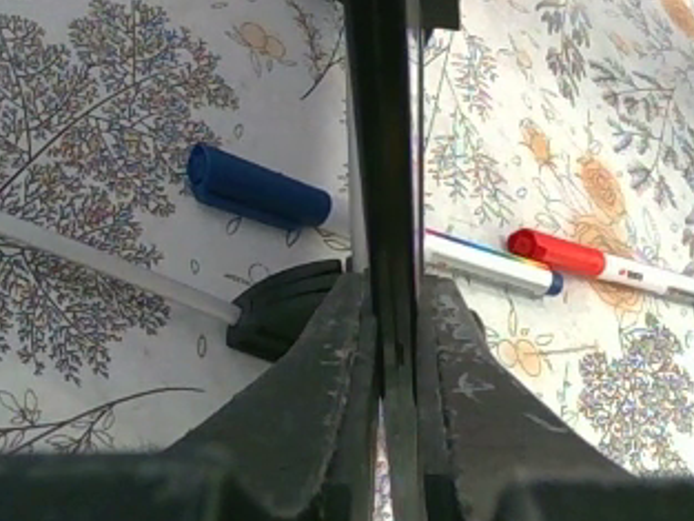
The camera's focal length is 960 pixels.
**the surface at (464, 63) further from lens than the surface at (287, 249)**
yes

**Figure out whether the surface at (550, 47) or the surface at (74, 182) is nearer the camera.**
surface at (74, 182)

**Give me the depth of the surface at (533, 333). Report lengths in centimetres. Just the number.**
31.9

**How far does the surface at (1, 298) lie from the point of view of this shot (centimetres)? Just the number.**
20.8

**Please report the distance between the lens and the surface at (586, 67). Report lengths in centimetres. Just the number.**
44.2

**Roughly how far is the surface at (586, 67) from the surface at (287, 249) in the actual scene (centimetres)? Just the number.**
23.5

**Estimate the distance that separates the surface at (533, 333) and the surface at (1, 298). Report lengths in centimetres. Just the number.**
17.6

